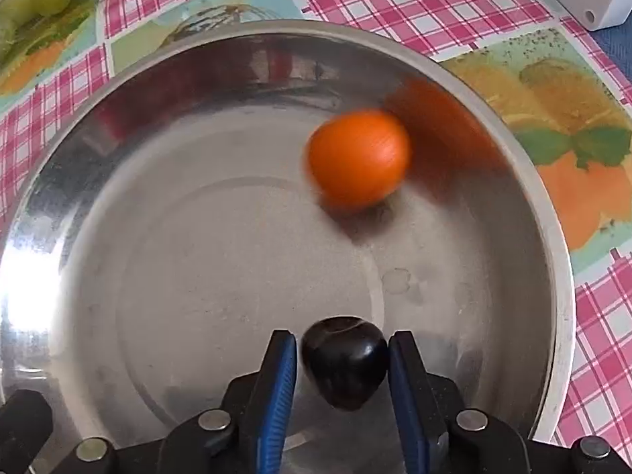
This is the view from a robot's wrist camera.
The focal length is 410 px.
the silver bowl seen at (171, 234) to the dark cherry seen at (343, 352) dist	9.9 centimeters.
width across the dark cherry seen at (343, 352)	2.5 centimeters.
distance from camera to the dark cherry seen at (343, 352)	11.3 centimeters.
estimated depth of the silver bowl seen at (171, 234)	17.0 centimeters.
